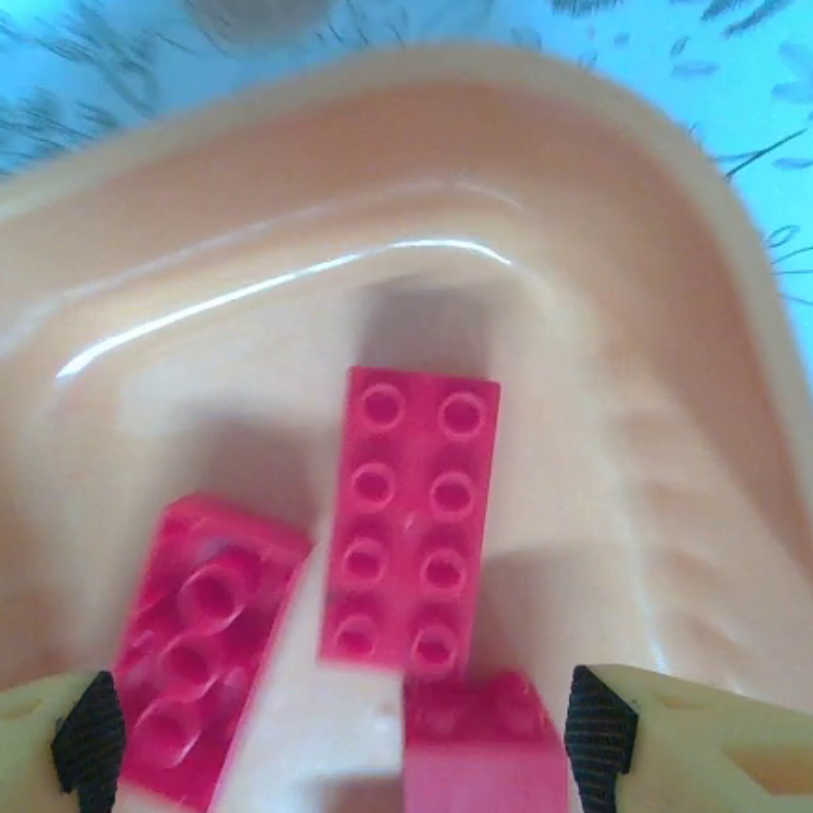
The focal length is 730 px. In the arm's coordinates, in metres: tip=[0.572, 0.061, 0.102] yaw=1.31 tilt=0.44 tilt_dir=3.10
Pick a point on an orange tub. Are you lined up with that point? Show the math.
Orange tub: at (629, 315)
Spot straight below the gripper: (371, 593)
Offset right in the image ≈ 0.055 m
Offset up in the image ≈ 0.057 m
Image right, in the arm's axes = (cos(yaw), sin(yaw)) = (cos(1.31), sin(1.31)) = (0.258, 0.966)
Image up, in the arm's axes = (-sin(yaw), cos(yaw)) = (-0.966, 0.258)
Move = offset right * image right + offset up * image up = 0.055 * (0.258, 0.966) + 0.057 * (-0.966, 0.258) = (-0.041, 0.068) m
New position = tip + move = (0.572, 0.061) + (-0.041, 0.068) = (0.531, 0.129) m
Length of the move = sqrt((-0.041)^2 + 0.068^2) = 0.079 m
Lined up (within 0.02 m)? 0.079 >= 0.02, so no
